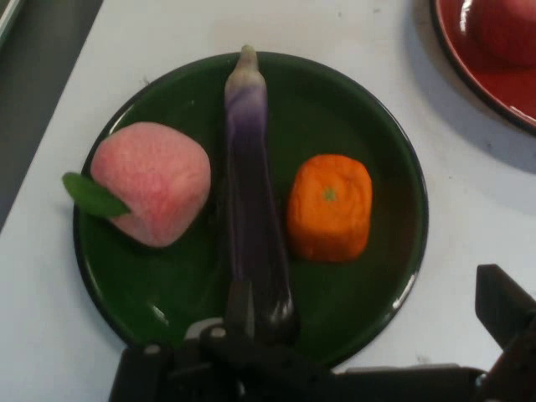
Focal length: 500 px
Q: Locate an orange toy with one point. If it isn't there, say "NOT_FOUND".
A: column 330, row 207
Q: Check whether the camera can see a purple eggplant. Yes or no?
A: yes
